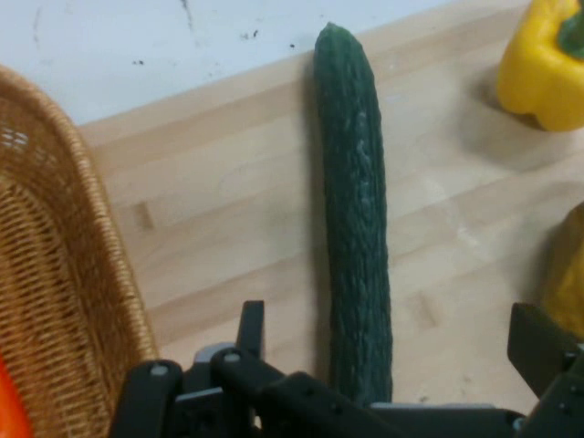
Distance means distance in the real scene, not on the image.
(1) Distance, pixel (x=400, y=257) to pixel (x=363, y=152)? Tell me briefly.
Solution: It's about 7.1 cm.
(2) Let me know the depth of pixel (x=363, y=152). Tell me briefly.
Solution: I'd say 33.0 cm.
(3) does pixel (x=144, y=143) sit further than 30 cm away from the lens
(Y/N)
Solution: Y
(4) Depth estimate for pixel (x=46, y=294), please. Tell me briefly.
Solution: The camera is 33.7 cm from pixel (x=46, y=294).
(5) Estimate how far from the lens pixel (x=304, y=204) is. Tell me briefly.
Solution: 35.9 cm or so.
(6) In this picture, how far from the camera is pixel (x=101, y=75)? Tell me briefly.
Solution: 39.9 cm, roughly.
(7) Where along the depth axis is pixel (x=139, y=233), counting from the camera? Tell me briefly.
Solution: 35.4 cm from the camera.
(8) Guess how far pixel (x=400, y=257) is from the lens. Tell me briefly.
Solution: 34.6 cm from the camera.
